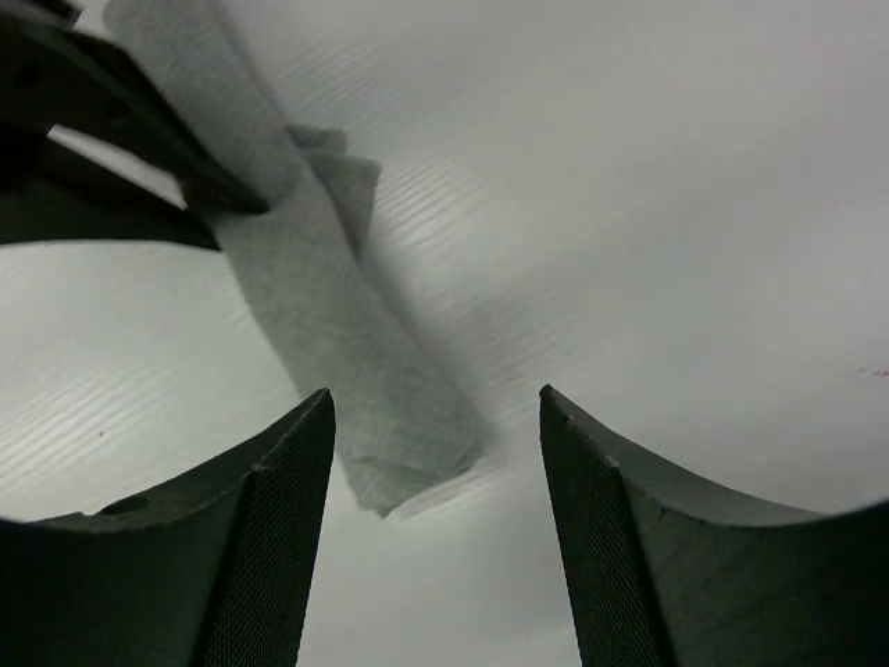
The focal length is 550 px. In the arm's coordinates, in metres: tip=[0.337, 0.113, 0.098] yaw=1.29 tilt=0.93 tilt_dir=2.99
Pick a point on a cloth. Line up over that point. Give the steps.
Cloth: at (409, 430)
Going straight down, the gripper lands at: (473, 393)
Error right in the image: about -0.022 m
Error up in the image: about -0.013 m
Image right, in the arm's axes = (cos(yaw), sin(yaw)) = (cos(1.29), sin(1.29)) = (0.277, 0.961)
Image up, in the arm's axes = (-sin(yaw), cos(yaw)) = (-0.961, 0.277)
Move = error right * image right + error up * image up = -0.022 * (0.277, 0.961) + (-0.013) * (-0.961, 0.277) = (0.006, -0.025) m
Target = tip + move = (0.337, 0.113) + (0.006, -0.025) = (0.343, 0.088) m
Distance to move = sqrt(0.006^2 + (-0.025)^2) = 0.026 m
Lined up before moving (within 0.02 m)? 0.026 >= 0.02, so no
